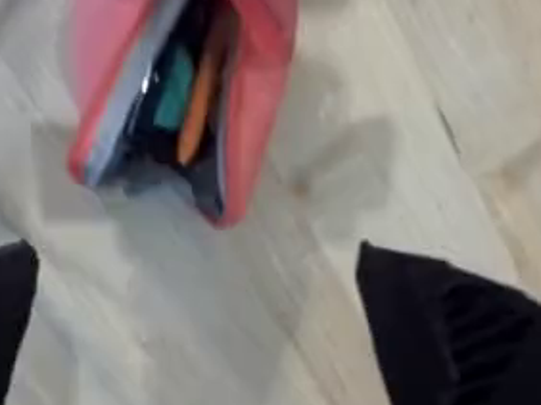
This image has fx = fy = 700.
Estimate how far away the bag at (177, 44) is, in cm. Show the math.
Actual size ≈ 8.9 cm
Opposite edges: (73, 36), (289, 54)
Size in the image = √((289 - 73)² + (54 - 36)²) = 217 px
Depth = focal length · actual size / size in the image = 700 · 8.9 / 217 = 28.7 cm
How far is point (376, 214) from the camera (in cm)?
39.5
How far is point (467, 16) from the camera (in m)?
0.360
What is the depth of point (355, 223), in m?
0.397
